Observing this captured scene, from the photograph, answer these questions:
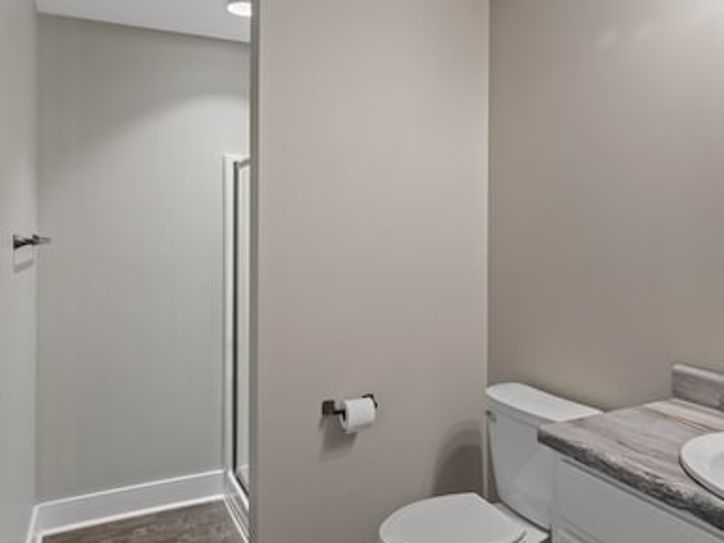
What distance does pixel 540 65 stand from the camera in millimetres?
2065

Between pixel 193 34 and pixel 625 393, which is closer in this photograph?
pixel 625 393

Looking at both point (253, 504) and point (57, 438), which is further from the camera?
point (57, 438)

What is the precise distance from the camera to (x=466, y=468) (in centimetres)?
241

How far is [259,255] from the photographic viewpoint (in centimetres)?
193

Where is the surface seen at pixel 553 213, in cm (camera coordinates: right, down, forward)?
(70, -22, 205)

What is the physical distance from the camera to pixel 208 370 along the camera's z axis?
287 cm

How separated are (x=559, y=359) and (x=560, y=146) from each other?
2.53ft

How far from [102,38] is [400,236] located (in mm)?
1689

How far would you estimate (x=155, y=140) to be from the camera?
2.66 metres

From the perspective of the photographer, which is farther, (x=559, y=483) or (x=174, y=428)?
(x=174, y=428)

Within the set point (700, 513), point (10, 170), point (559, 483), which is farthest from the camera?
point (10, 170)

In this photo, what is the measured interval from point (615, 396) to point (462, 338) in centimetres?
66

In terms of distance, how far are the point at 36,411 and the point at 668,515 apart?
2502 mm

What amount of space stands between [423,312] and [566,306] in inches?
21.5

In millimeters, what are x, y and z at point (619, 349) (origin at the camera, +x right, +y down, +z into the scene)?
(829, 248, 1825)

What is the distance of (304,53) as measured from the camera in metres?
1.95

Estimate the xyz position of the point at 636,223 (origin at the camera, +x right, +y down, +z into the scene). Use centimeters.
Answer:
(86, -15, 175)

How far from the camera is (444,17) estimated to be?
222 cm

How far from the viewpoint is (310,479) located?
2080 mm

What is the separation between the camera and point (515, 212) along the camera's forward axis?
2223 mm

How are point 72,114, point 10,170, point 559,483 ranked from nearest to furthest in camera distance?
point 559,483, point 10,170, point 72,114

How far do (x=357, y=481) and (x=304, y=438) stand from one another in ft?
0.95
